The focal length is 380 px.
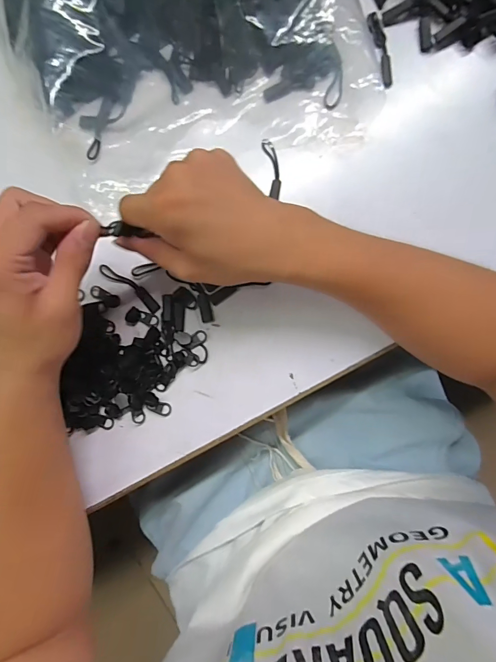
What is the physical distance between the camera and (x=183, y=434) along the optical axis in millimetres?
316

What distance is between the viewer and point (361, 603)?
0.810 ft

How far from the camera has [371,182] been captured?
0.321 m

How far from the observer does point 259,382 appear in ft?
1.040

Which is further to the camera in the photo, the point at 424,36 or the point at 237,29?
the point at 424,36

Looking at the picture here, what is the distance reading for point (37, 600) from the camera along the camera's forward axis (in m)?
0.265

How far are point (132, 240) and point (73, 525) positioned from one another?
0.221 m

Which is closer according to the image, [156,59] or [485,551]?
[485,551]

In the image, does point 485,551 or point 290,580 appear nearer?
point 485,551

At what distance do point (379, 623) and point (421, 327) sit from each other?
0.625ft

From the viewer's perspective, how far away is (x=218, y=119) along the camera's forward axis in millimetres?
325

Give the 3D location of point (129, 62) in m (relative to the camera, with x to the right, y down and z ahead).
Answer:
(-0.101, -0.229, 0.321)

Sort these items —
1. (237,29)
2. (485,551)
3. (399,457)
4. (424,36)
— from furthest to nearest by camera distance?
(399,457) > (424,36) > (237,29) > (485,551)

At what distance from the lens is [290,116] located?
32.0 cm

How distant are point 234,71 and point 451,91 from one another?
0.182 metres

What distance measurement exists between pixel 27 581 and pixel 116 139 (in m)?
0.344

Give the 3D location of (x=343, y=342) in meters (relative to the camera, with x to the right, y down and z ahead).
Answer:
(0.080, 0.009, 0.314)

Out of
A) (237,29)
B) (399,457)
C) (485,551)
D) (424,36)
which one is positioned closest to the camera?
(485,551)

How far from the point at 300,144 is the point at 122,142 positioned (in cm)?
15.3

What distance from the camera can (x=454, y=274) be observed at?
0.865 ft

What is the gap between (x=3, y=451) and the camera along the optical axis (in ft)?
0.817

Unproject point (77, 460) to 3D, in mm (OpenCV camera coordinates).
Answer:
(-142, 108, 316)

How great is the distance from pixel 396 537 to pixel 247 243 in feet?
0.729
